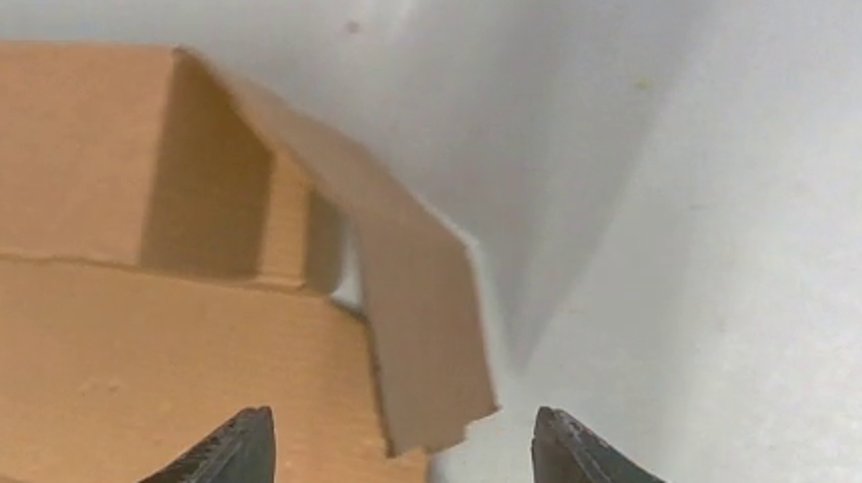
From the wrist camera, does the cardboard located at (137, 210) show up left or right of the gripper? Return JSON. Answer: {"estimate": "left"}
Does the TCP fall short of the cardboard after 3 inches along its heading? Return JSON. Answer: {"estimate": false}
